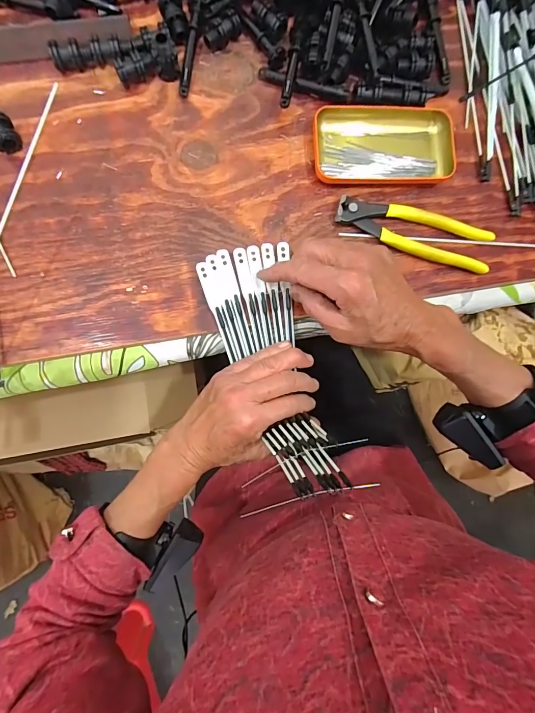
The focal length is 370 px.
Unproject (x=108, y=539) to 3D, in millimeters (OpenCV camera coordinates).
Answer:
(-139, 160, 324)

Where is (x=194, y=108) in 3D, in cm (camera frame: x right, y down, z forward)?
(-7.5, -25.6, 38.0)

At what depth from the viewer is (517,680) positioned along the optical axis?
0.168m

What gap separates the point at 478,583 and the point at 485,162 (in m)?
0.401

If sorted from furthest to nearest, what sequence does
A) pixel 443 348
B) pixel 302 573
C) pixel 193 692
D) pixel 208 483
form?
pixel 208 483, pixel 443 348, pixel 302 573, pixel 193 692

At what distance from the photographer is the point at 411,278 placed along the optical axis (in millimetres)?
390

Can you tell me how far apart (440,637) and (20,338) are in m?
0.391

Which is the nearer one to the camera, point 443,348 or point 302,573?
point 302,573

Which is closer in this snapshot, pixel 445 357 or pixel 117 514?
pixel 445 357

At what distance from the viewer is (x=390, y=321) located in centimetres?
30.9

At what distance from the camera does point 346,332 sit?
1.051ft

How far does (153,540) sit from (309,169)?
1.326 ft

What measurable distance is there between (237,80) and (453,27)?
0.261 meters

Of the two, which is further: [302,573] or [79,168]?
[79,168]

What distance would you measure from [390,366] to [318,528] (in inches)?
14.17

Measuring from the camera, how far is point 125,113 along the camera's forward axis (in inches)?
14.68

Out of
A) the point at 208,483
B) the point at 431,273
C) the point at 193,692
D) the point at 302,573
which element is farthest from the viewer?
the point at 208,483

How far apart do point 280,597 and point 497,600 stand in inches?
4.95

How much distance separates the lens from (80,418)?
0.465m

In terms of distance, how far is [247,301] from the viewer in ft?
1.167

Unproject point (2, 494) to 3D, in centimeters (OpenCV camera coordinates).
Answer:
(-65.2, 33.9, 90.5)

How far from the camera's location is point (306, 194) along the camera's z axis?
0.383 meters

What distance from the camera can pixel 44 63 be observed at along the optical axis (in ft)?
1.214
